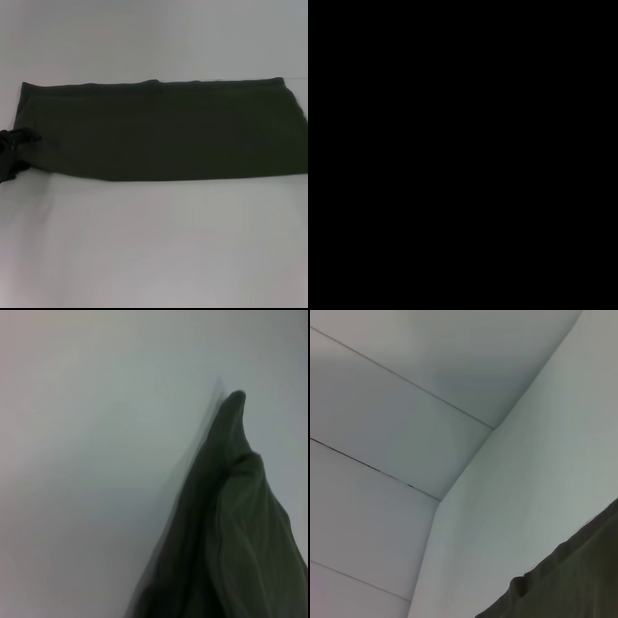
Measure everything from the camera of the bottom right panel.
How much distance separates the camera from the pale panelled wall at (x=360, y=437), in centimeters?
Approximately 117.8 cm.
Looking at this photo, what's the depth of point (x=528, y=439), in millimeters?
818 mm from the camera.
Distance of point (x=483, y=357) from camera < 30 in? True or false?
false
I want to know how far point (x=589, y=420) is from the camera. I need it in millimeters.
The depth is 598 mm.
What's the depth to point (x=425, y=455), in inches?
The depth is 47.1 in.
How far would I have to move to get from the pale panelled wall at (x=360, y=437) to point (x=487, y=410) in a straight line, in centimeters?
I'd say 39.8 cm.
